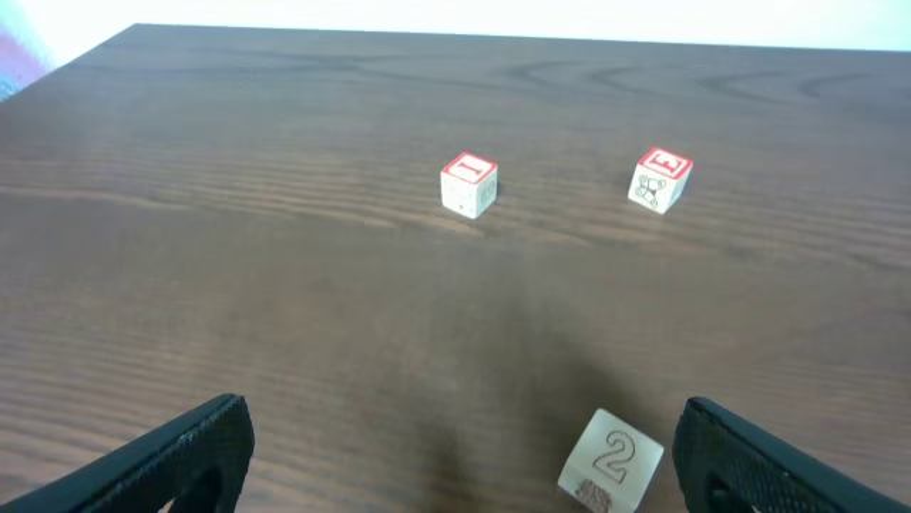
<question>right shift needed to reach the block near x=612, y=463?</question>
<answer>Yes.</answer>
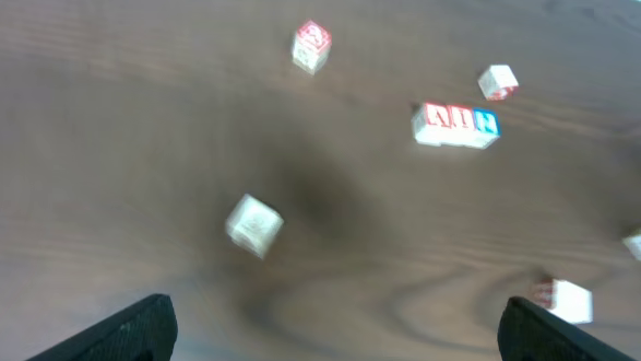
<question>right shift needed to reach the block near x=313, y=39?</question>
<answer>No.</answer>
